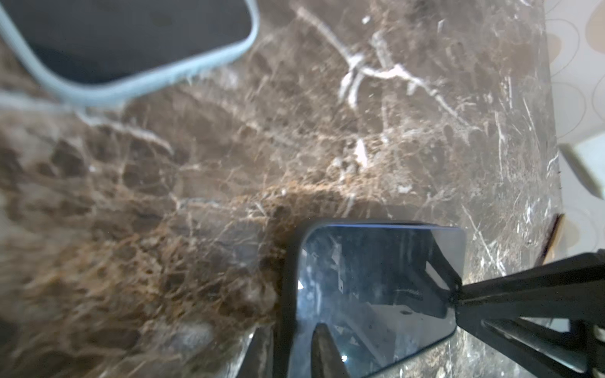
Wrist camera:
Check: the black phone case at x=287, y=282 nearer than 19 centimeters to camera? Yes
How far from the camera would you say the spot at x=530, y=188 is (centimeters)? 35.4
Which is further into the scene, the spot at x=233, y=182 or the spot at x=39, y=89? spot at x=233, y=182
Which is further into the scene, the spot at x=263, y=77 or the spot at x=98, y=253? spot at x=263, y=77
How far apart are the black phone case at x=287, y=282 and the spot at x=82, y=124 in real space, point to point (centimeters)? 8.5
